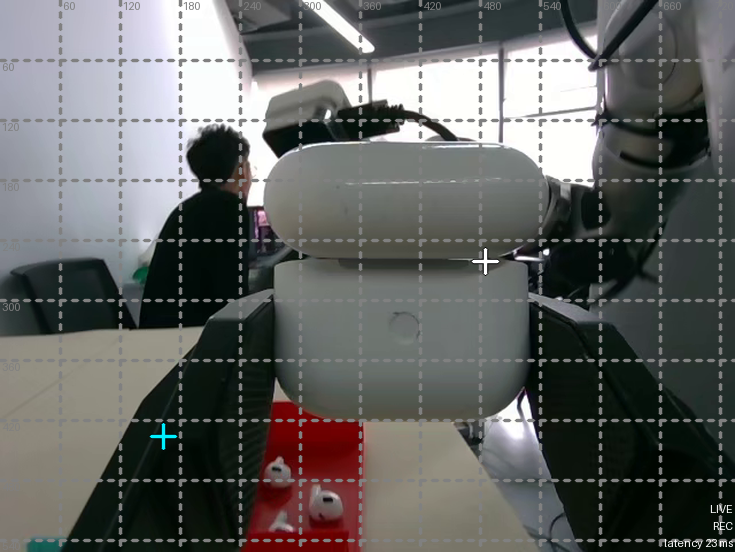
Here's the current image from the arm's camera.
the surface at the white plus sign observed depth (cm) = 8.7
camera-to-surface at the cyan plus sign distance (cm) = 6.0
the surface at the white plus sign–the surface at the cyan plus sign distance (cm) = 6.2
